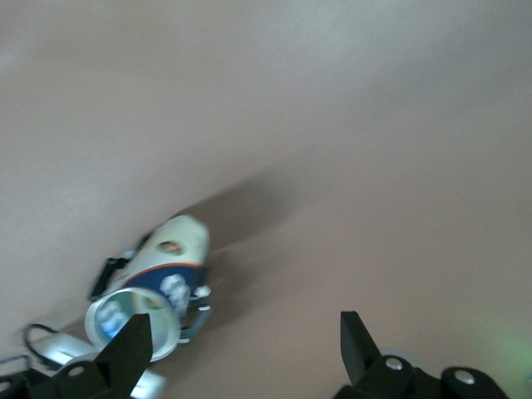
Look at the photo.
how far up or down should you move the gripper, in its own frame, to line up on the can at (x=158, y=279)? Down 32 mm.
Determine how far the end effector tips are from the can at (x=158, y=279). 172 mm.
